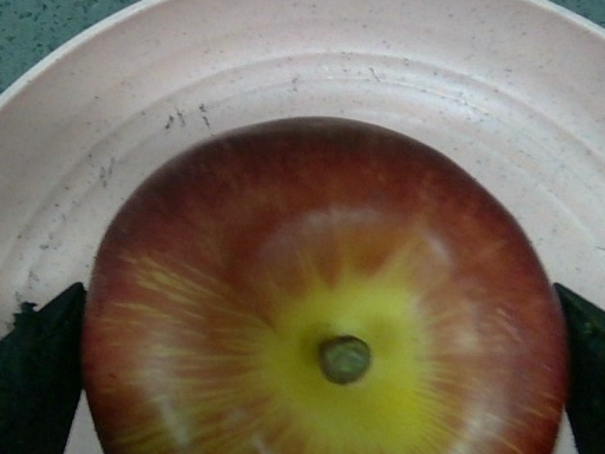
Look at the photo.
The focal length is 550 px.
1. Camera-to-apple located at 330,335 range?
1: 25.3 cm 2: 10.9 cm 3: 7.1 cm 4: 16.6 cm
3: 7.1 cm
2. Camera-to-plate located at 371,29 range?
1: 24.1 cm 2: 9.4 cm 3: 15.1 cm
3: 15.1 cm
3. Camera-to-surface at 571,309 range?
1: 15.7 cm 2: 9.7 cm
2: 9.7 cm
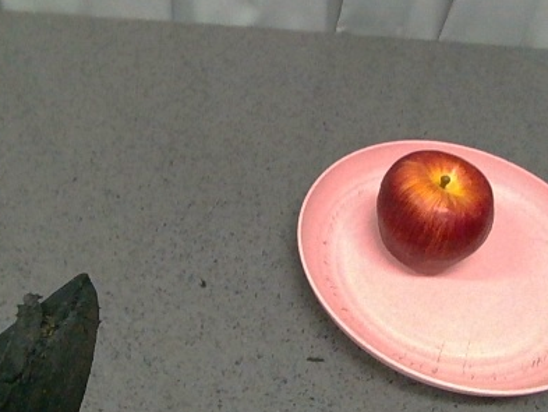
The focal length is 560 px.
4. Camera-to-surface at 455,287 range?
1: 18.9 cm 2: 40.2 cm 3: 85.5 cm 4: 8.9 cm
2: 40.2 cm
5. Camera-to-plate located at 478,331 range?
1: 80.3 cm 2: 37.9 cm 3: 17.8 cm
2: 37.9 cm
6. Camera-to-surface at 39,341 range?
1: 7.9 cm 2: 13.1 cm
1: 7.9 cm
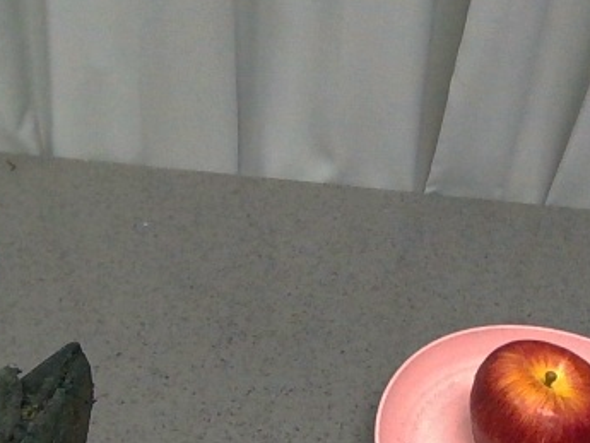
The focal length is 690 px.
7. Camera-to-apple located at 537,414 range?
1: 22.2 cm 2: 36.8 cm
2: 36.8 cm
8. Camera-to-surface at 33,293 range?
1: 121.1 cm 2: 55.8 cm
2: 55.8 cm
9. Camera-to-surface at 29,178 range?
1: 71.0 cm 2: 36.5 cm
1: 71.0 cm
